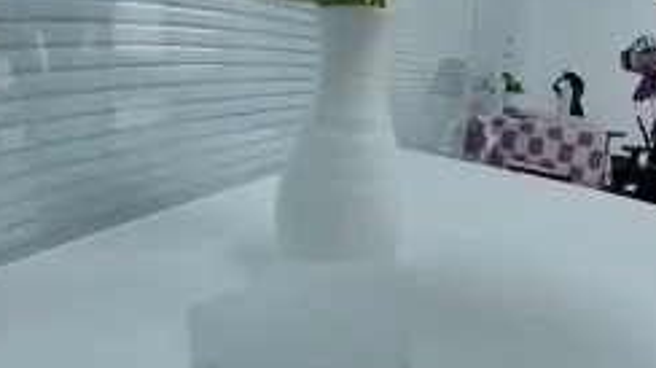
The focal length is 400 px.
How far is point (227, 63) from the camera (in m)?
0.50
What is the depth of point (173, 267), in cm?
33.1
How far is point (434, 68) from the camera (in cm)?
117.9
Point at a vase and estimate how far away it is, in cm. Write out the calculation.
Position in the image: (337, 210)
Endpoints: (337, 6), (337, 259)
Size in pixels = 259 − 6 = 253 px
True size ≈ 17.2 cm
Depth = focal length × true size ÷ size in pixels = 400 × 17.2 ÷ 253 = 27.2 cm
